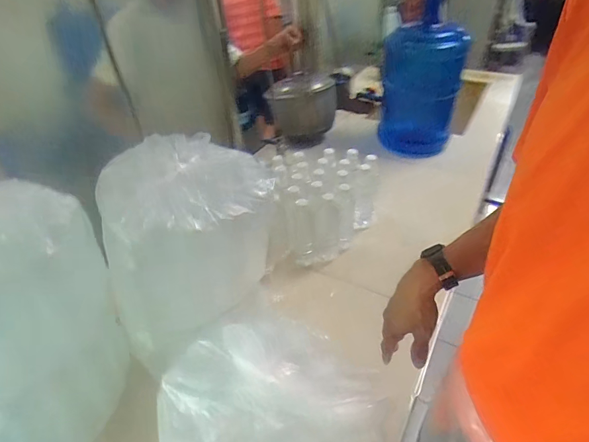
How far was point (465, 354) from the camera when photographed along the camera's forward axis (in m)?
0.387

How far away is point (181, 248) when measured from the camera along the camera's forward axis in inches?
20.24

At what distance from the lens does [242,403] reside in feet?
1.588

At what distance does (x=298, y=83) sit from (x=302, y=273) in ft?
2.331

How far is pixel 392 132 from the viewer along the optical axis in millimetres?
1356

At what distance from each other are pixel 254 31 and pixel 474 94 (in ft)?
4.674

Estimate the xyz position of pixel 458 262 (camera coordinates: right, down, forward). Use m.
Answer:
(0.220, 0.055, 0.521)

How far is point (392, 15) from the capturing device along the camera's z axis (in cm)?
198.1

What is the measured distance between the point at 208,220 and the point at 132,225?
9.3cm

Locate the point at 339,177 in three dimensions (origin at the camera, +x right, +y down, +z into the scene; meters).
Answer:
(0.110, -0.106, 0.954)

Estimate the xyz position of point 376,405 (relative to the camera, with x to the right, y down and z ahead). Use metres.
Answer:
(0.092, 0.205, 0.432)

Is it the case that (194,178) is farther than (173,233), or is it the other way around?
(194,178)

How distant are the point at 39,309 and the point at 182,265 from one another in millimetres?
176

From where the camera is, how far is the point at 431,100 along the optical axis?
1296 mm

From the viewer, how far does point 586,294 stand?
0.236 metres

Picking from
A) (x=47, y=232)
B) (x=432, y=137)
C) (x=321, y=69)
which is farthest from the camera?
(x=321, y=69)

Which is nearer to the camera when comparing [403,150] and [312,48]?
[403,150]

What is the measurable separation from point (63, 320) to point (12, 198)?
6.98 inches

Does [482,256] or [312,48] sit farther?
[312,48]

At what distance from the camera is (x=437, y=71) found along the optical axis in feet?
4.062

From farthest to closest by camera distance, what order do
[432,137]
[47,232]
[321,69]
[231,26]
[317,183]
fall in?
1. [231,26]
2. [321,69]
3. [432,137]
4. [317,183]
5. [47,232]

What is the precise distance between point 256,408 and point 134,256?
243 millimetres

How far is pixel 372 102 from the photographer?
174.7 centimetres
